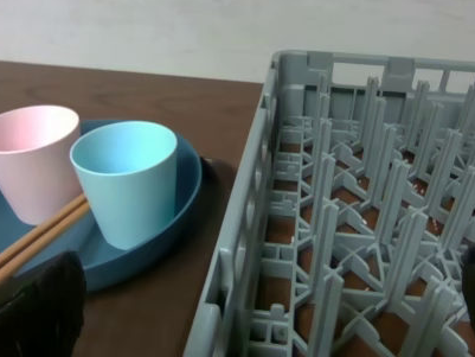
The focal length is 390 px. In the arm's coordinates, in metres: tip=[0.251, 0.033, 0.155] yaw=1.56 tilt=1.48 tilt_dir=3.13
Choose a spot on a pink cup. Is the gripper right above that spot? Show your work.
Pink cup: at (14, 135)
Where the gripper would land: below the picture
Gap right in the picture: about -0.211 m
Gap up in the picture: about 0.213 m
Picture right, in the arm's axes = (cos(yaw), sin(yaw)) = (cos(1.56), sin(1.56)) = (0.011, 1.000)
Picture up, in the arm's axes = (-sin(yaw), cos(yaw)) = (-1.000, 0.011)
Move = gap right * picture right + gap up * picture up = -0.211 * (0.011, 1.000) + 0.213 * (-1.000, 0.011) = (-0.215, -0.209) m
Goal = tip + move = (0.251, 0.033) + (-0.215, -0.209) = (0.036, -0.176) m
Length of the move = sqrt((-0.215)^2 + (-0.209)^2) = 0.300 m
Lined up (within 0.02 m)? 0.300 >= 0.02, so no
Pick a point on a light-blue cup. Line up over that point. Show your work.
Light-blue cup: at (124, 153)
Where the gripper would land: below the picture
Gap right in the picture: about -0.116 m
Gap up in the picture: about 0.202 m
Picture right, in the arm's axes = (cos(yaw), sin(yaw)) = (cos(1.56), sin(1.56)) = (0.011, 1.000)
Picture up, in the arm's axes = (-sin(yaw), cos(yaw)) = (-1.000, 0.011)
Move = gap right * picture right + gap up * picture up = -0.116 * (0.011, 1.000) + 0.202 * (-1.000, 0.011) = (-0.203, -0.114) m
Goal = tip + move = (0.251, 0.033) + (-0.203, -0.114) = (0.048, -0.081) m
Length of the move = sqrt((-0.203)^2 + (-0.114)^2) = 0.233 m
Lined up already (within 0.02 m)? 0.233 >= 0.02, so no
